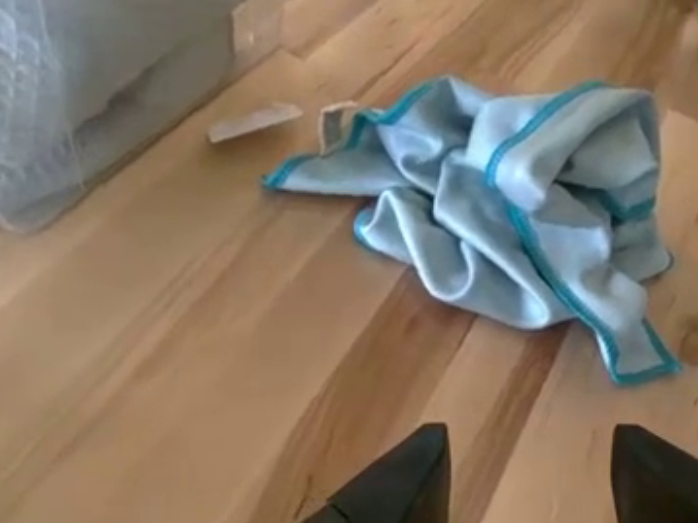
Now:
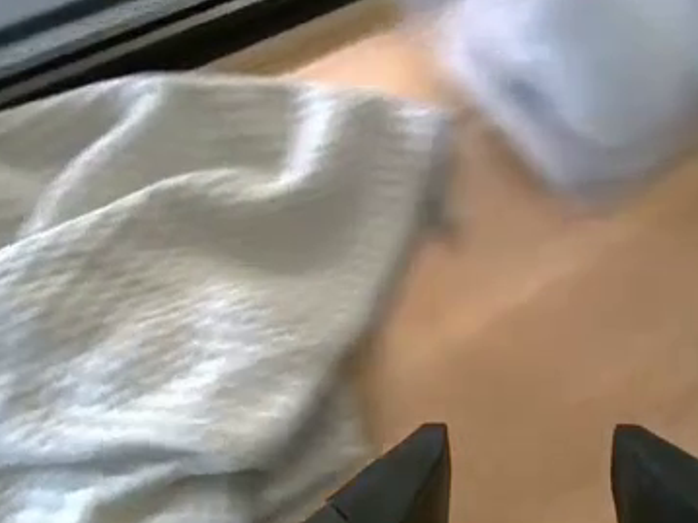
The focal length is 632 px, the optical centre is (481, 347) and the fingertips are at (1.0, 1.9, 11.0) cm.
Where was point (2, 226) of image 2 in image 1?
out of view
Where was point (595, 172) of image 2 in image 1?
[29, 193]
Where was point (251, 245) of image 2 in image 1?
out of view
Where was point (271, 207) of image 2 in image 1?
out of view
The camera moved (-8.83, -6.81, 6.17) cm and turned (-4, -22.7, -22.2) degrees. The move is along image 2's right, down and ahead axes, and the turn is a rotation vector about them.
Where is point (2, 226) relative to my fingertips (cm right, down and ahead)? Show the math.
In image 1: out of view, so can't triangulate
Estimated depth ≈ 23.9 cm
Right of the camera ≈ -18.4 cm
Down from the camera ≈ -4.7 cm
From the fingertips = (right, down, depth) − fingertips = (-18.4, -4.7, 23.9) − (1.0, 1.9, 11.0) = (-19.4, -6.6, 12.9) cm
Between the fingers? no
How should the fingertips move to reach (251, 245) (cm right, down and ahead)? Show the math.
In image 1: out of view, so can't triangulate
Estimated depth ≈ 24.3 cm
Right of the camera = (x − centre x) × depth / focal length = (251 − 481) × 24.3 / 632 = -8.8 cm
Down from the camera = (y − centre y) × depth / focal length = (245 − 347) × 24.3 / 632 = -3.9 cm
From the fingertips = (right, down, depth) − fingertips = (-8.8, -3.9, 24.3) − (1.0, 1.9, 11.0) = (-9.8, -5.8, 13.3) cm
Between the fingers? no
